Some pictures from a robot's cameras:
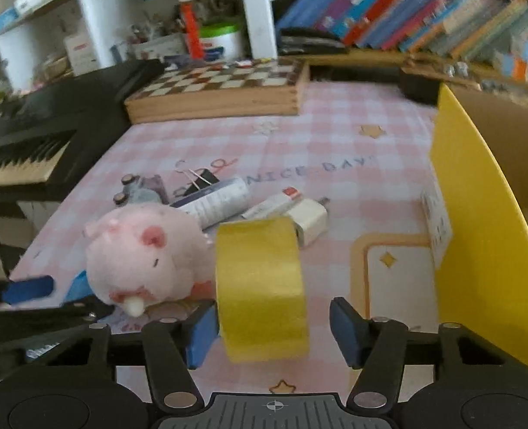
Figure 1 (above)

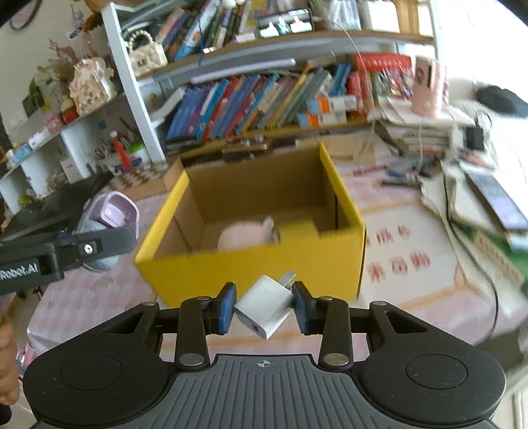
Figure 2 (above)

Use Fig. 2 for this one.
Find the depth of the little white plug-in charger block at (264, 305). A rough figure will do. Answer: 119mm
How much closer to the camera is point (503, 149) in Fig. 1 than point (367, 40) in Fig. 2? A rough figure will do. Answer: 371mm
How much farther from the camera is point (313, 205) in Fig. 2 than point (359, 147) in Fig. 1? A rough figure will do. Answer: 75mm
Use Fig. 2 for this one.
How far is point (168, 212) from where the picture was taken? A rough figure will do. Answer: 324mm
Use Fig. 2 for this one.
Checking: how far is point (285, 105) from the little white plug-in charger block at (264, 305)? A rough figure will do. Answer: 711mm
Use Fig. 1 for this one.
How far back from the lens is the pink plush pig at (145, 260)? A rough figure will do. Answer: 169mm
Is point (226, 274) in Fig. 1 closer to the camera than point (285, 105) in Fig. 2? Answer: yes
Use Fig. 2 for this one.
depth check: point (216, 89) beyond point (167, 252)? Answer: yes
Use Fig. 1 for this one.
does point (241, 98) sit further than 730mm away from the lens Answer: no
